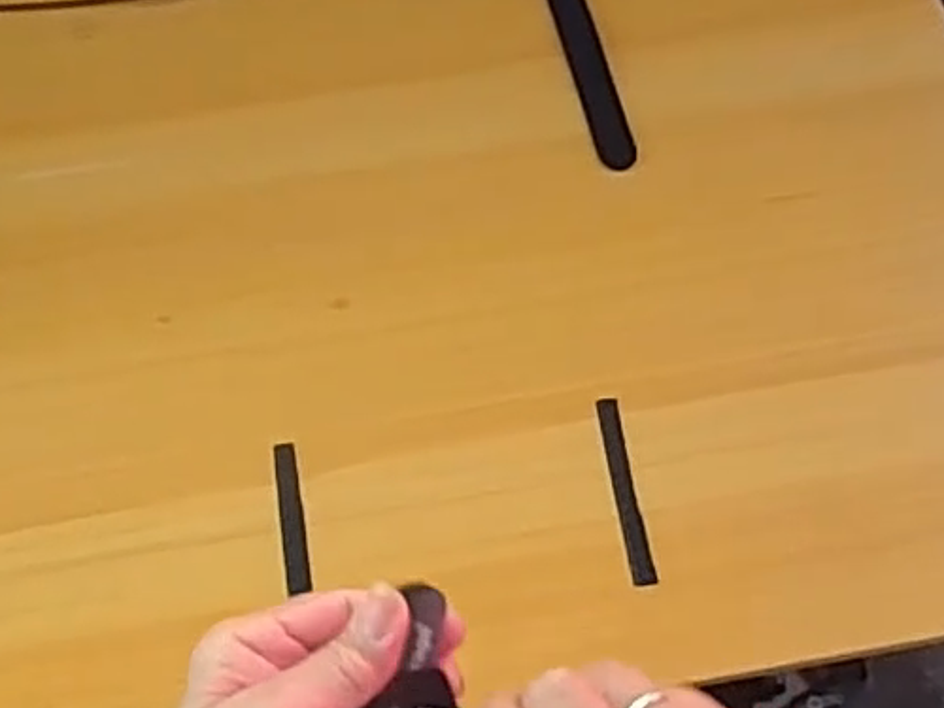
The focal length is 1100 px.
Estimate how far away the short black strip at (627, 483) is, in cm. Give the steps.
Edge pixels: (603, 399), (647, 588)
Actual size ≈ 8.1 cm
Apparent size = sqrt((647 - 603)^2 + (588 - 399)^2) = 194 px
Depth = focal length * actual size / apparent size = 1100 * 8.1 / 194 = 45.9 cm
